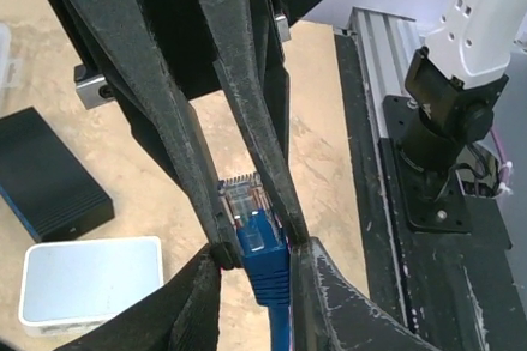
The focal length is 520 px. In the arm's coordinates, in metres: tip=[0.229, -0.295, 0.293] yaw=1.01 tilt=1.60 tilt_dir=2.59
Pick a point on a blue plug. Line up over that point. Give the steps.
Blue plug: pixel (264, 250)
Where the gripper would land: (263, 247)
Offset right in the image ~ 0.000 m
Offset up in the image ~ -0.011 m
Image right, in the arm's axes = (cos(yaw), sin(yaw)) = (cos(1.01), sin(1.01)) = (0.532, 0.847)
Image up, in the arm's axes = (-sin(yaw), cos(yaw)) = (-0.847, 0.532)
Move = offset right * image right + offset up * image up = 0.000 * (0.532, 0.847) + (-0.011) * (-0.847, 0.532) = (0.009, -0.006) m
Target = tip + move = (0.229, -0.295) + (0.009, -0.006) = (0.238, -0.301) m
Distance to move = sqrt(0.009**2 + (-0.006)**2) = 0.011 m
Lined up already (within 0.02 m)? 0.011 < 0.02, so yes
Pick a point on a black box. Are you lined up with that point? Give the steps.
Black box: pixel (39, 173)
Where the gripper would land: (263, 247)
Offset right in the image ~ -0.173 m
Offset up in the image ~ 0.217 m
Image right, in the arm's axes = (cos(yaw), sin(yaw)) = (cos(1.01), sin(1.01)) = (0.532, 0.847)
Image up, in the arm's axes = (-sin(yaw), cos(yaw)) = (-0.847, 0.532)
Move = offset right * image right + offset up * image up = -0.173 * (0.532, 0.847) + 0.217 * (-0.847, 0.532) = (-0.276, -0.031) m
Target = tip + move = (0.229, -0.295) + (-0.276, -0.031) = (-0.047, -0.326) m
Distance to move = sqrt((-0.276)**2 + (-0.031)**2) = 0.278 m
Lined up (within 0.02 m)? 0.278 >= 0.02, so no
